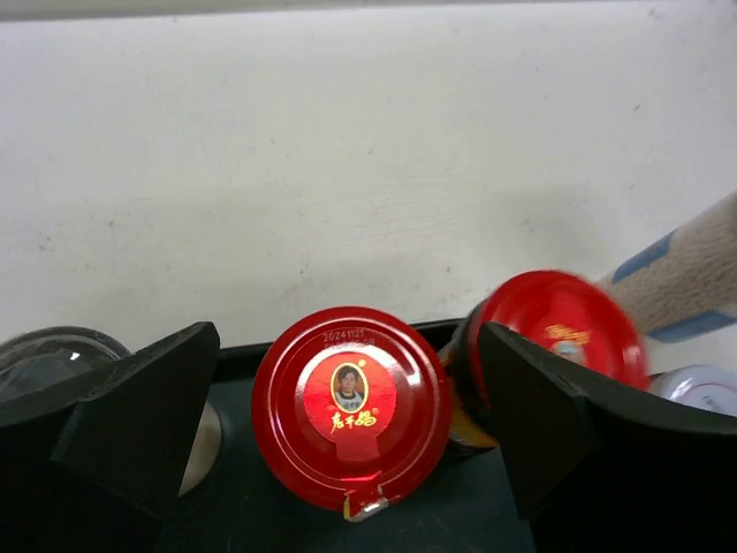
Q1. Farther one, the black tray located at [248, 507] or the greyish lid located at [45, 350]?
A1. the black tray

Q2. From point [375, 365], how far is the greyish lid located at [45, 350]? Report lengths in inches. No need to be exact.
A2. 4in

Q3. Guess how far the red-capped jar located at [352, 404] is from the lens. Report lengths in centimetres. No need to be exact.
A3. 15cm

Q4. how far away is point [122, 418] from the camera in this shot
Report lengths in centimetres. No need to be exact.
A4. 9cm

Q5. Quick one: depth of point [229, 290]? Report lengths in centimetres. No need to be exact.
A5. 30cm

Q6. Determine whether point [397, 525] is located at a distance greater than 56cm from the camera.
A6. no

